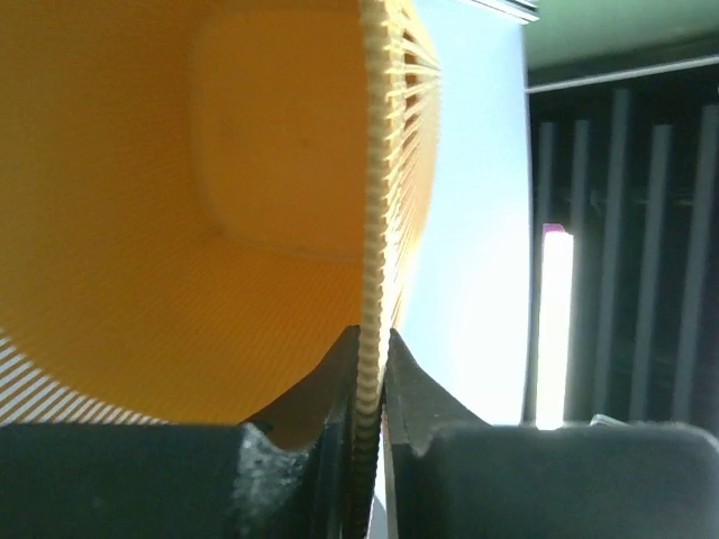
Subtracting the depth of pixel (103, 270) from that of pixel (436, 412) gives -14.4 cm.
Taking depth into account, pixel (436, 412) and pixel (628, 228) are 288.0 cm apart.
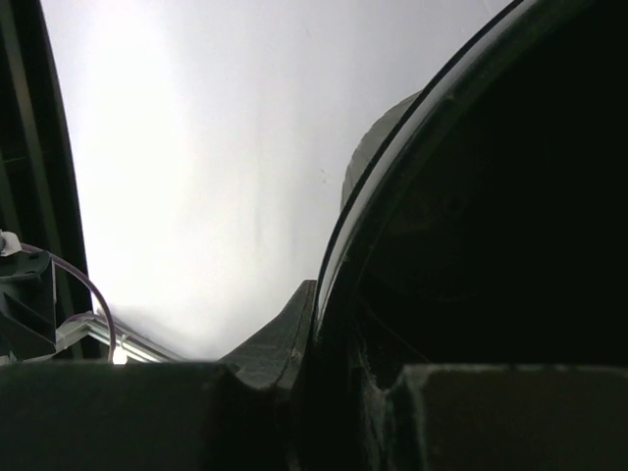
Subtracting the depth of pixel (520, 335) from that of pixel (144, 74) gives 40.3 cm.
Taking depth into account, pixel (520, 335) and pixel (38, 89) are 168.3 cm apart.
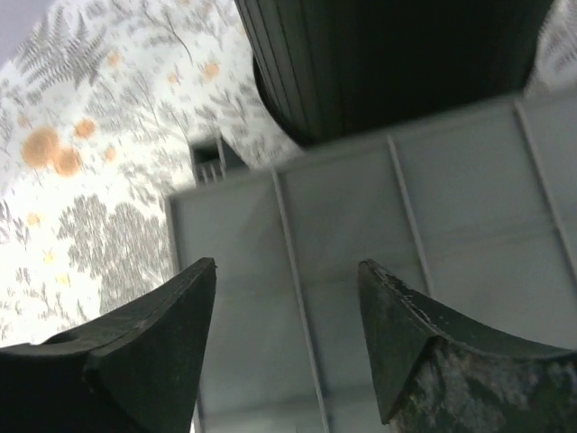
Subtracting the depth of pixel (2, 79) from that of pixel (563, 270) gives -30.3 cm.
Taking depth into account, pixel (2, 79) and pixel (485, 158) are 51.7 cm apart.
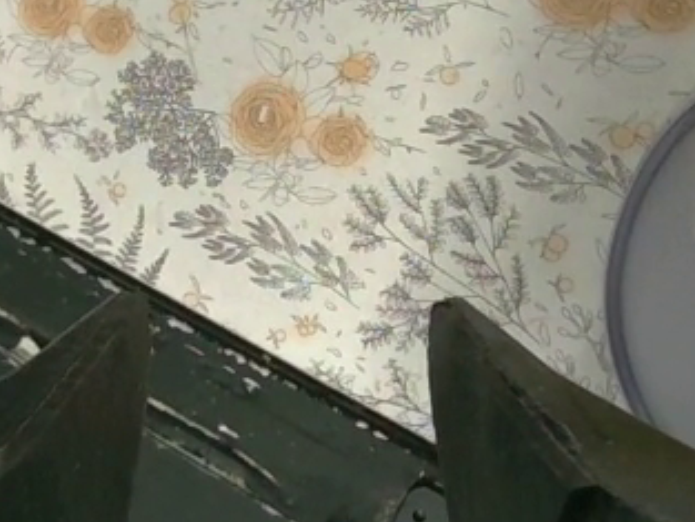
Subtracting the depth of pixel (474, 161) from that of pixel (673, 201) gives -8.8 cm.
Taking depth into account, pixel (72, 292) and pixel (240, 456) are 13.0 cm apart.
